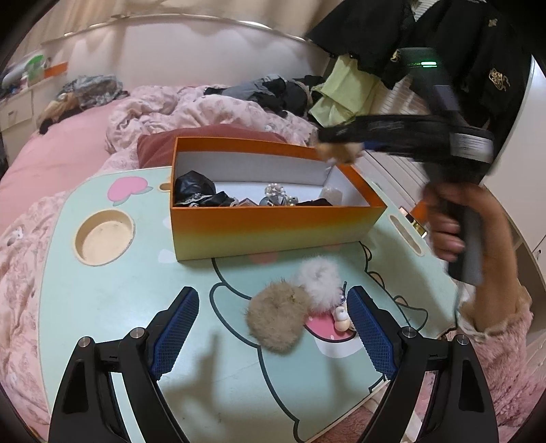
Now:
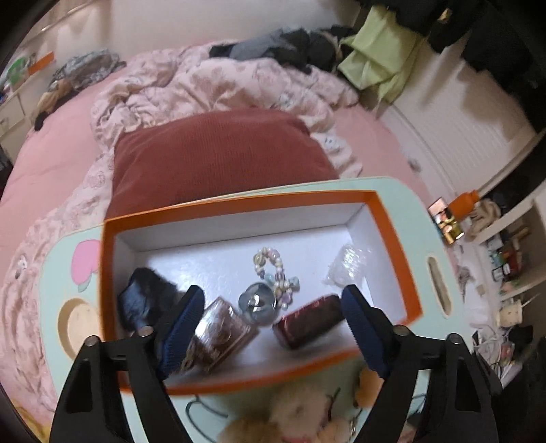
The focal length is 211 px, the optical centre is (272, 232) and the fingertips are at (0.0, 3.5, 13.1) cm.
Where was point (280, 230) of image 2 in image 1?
[280, 178]
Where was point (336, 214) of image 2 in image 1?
[316, 174]
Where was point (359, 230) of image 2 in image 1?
[332, 183]
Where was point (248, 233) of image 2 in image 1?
[260, 176]
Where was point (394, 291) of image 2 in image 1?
[363, 202]
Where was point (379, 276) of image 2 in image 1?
[351, 199]
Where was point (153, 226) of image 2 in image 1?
[200, 153]
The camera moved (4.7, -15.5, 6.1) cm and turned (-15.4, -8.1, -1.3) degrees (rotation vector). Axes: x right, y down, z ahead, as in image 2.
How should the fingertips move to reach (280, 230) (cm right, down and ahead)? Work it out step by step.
Match in image 1: (280, 178)
Lens distortion: small
Without the rotation = (280, 178) rotated by (15.4, 8.1, 1.3) degrees = (315, 110)
Disparity in y = 110 - 230 = -120 px
Pixels from centre = 110 - 232 = -122 px
Depth = (focal length * move down - pixels from centre * move ahead) / disparity = (211 * (-15.5) - (-122) * 6.1) / (-120) = (-3270.5 - (-744.2)) / (-120) = -2526.3 / (-120) = 21.1 cm
Right of the camera = (x - centre x) * depth / focal length = (280 - 272) * 21.1 / 211 = 0.8 cm
Down from the camera = (y - centre y) * depth / focal length = (230 - 232) * 21.1 / 211 = -0.2 cm
Offset = (right, down, depth) - fingertips = (0.8, -0.2, 21.1) - (0.0, 3.5, 13.1) = (0.8, -3.7, 8.0) cm
Between the fingers? no
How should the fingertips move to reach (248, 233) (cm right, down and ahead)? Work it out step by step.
Match in image 1: (260, 176)
Lens distortion: small
Without the rotation = (260, 176) rotated by (15.4, 8.1, 1.3) degrees = (293, 109)
Disparity in y = 109 - 233 = -124 px
Pixels from centre = 109 - 232 = -123 px
Depth = (focal length * move down - pixels from centre * move ahead) / disparity = (211 * (-15.5) - (-123) * 6.1) / (-124) = (-3270.5 - (-750.3)) / (-124) = -2520.2 / (-124) = 20.3 cm
Right of the camera = (x - centre x) * depth / focal length = (248 - 272) * 20.3 / 211 = -2.3 cm
Down from the camera = (y - centre y) * depth / focal length = (233 - 232) * 20.3 / 211 = 0.1 cm
Offset = (right, down, depth) - fingertips = (-2.3, 0.1, 20.3) - (0.0, 3.5, 13.1) = (-2.3, -3.4, 7.2) cm
Between the fingers? no
